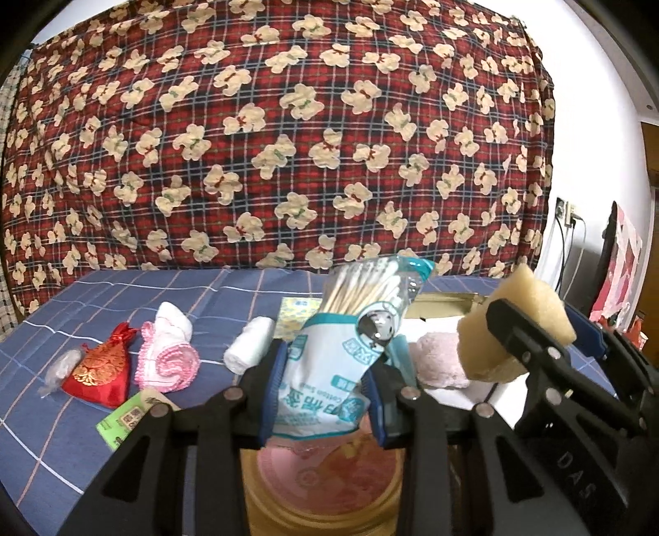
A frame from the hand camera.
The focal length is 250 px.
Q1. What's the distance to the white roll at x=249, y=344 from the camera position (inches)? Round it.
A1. 9 in.

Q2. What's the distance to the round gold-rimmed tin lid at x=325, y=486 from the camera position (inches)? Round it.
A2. 4 in.

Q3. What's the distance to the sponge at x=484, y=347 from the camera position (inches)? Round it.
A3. 4 in.

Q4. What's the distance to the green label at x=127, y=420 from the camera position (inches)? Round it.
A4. 5 in.

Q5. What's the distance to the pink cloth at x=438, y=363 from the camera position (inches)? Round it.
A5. 8 in.

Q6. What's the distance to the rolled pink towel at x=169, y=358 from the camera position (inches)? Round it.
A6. 7 in.

